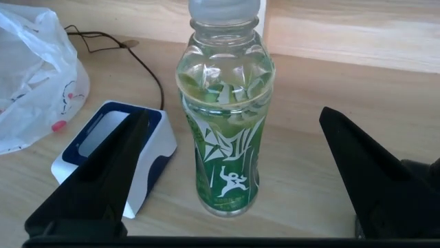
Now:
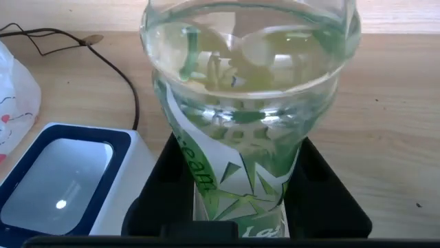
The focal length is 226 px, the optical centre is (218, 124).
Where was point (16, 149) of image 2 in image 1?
[72, 119]
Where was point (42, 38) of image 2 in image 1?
[91, 39]
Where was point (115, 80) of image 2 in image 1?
[146, 78]
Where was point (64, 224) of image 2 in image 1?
hidden
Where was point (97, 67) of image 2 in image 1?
[133, 66]
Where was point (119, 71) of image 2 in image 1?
[150, 71]
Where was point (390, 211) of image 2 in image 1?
[333, 186]
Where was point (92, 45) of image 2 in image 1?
[131, 48]
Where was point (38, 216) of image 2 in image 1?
hidden
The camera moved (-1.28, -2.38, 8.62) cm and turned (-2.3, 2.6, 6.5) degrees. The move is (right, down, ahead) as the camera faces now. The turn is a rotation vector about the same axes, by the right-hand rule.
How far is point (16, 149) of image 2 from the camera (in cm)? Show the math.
In image 1: (72, 119)
Lens distortion: small
With the camera's turn undone = (72, 119) rotated by (2.3, -2.6, -6.5) degrees = (57, 127)
Disparity in x = 57 - 16 = 41 px
Pixels from centre = 57 - 218 = -161 px
Depth = (focal length * move right - pixels from centre * move ahead) / disparity = (226 * (-1.28) - (-161) * 8.62) / 41 = (-289.28 - (-1387.82)) / 41 = 1098.54 / 41 = 26.8 cm
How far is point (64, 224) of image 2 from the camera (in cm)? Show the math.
In image 1: hidden, so can't triangulate
Estimated depth ~ 14.0 cm
